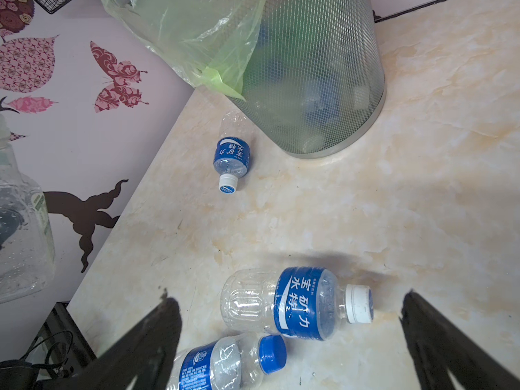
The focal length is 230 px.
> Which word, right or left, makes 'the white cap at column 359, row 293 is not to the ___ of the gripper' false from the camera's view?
Right
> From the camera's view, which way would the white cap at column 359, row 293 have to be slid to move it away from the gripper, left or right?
Right
